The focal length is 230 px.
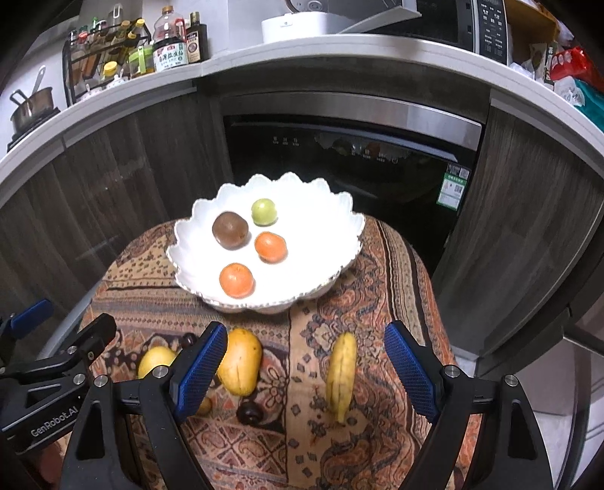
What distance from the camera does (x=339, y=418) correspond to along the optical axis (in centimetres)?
18.2

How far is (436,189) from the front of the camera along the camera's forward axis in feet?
1.22

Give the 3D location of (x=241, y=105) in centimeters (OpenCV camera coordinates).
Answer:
(-15.3, -37.4, 46.0)

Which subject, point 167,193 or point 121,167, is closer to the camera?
point 121,167

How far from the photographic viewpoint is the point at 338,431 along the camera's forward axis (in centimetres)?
18.3

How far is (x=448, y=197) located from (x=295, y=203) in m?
0.29

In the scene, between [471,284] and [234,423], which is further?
[471,284]

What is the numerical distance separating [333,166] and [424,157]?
0.19 metres

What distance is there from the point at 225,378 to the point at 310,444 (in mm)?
111

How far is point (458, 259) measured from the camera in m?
0.43

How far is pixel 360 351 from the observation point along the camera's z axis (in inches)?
9.86

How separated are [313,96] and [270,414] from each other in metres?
0.51

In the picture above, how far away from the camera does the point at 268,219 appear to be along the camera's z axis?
39.8cm

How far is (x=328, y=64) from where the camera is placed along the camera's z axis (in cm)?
31.1

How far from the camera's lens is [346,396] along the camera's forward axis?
192 mm

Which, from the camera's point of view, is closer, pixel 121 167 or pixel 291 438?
pixel 291 438

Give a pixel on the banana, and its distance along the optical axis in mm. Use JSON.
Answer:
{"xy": [342, 373], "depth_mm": 207}

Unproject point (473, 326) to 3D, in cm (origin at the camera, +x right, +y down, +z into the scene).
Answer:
(48.3, 19.0, 51.8)
